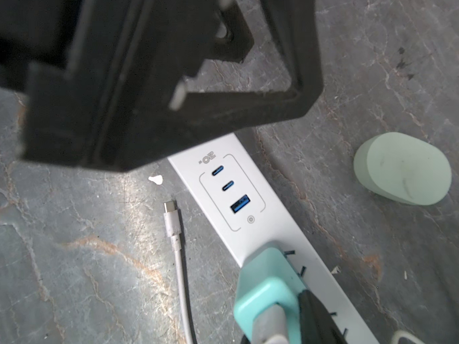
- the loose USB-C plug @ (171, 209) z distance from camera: 16.0 cm
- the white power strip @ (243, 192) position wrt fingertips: 0.6 cm to the left, 0.9 cm up, 6.0 cm forward
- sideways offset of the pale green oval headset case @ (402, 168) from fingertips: 11.8 cm to the right
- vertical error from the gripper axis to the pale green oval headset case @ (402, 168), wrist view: 0.7 cm up
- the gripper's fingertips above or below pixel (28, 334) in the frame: above
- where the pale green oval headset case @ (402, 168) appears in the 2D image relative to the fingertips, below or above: above
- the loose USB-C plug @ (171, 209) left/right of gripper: left
